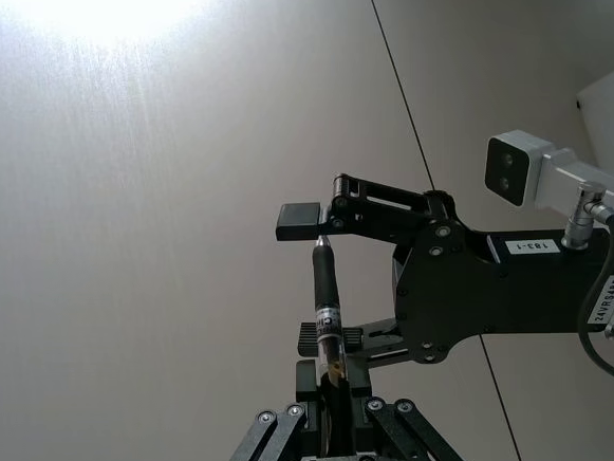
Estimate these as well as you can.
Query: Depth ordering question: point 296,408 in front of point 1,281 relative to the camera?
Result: Yes
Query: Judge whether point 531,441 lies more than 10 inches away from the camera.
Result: Yes
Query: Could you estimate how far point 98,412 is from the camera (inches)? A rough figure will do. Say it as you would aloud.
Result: Fifteen inches
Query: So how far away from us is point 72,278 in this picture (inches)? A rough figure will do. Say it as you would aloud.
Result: Sixteen inches
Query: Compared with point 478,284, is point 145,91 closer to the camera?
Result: No
